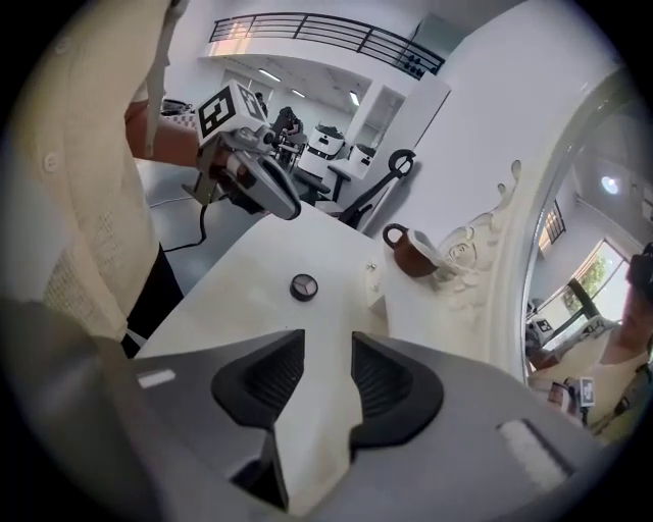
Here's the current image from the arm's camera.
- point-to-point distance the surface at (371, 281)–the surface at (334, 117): 5045mm.
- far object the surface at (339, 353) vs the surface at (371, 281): The surface at (371, 281).
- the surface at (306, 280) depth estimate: 276mm.
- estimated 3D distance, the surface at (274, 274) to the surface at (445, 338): 327mm.
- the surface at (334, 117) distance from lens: 3457mm.
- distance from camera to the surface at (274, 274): 277mm.
